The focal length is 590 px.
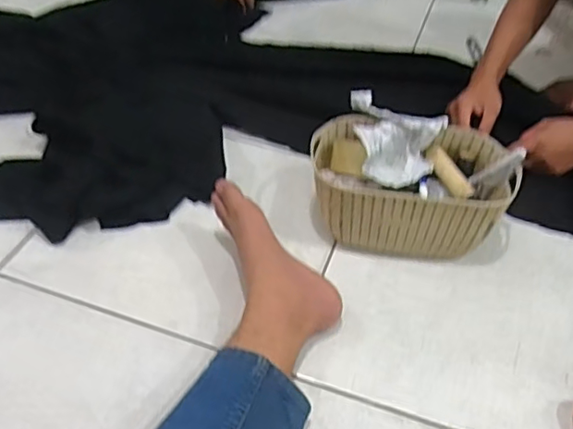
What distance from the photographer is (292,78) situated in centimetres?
109.2

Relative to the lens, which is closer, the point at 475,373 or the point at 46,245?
the point at 475,373

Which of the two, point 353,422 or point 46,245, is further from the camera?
point 46,245

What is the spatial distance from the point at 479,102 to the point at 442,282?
352 mm

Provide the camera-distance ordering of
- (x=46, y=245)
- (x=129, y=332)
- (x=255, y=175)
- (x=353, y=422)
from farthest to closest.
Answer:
(x=255, y=175)
(x=46, y=245)
(x=129, y=332)
(x=353, y=422)

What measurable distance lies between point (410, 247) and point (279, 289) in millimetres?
216

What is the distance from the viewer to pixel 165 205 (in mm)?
842

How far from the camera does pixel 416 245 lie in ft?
2.582

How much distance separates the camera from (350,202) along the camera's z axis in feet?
2.464

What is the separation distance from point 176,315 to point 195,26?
72.0 cm

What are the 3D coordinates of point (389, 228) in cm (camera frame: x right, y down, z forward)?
(13.5, 1.9, 76.7)

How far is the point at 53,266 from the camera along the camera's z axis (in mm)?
763

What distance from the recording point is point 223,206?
0.754 meters

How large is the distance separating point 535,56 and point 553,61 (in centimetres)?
4.7

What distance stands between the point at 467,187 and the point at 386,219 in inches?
4.94

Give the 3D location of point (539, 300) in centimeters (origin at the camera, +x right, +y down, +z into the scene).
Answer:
(33.1, 11.3, 76.8)

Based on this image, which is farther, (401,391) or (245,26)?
(245,26)

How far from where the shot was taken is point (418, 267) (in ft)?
2.627

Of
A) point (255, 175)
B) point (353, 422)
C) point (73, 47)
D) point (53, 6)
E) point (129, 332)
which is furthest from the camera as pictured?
point (53, 6)

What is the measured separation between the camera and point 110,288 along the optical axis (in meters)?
0.744

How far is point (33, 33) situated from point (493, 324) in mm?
949

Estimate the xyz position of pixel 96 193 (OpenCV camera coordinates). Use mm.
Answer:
(-267, -29, 824)

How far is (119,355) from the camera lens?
0.674 meters
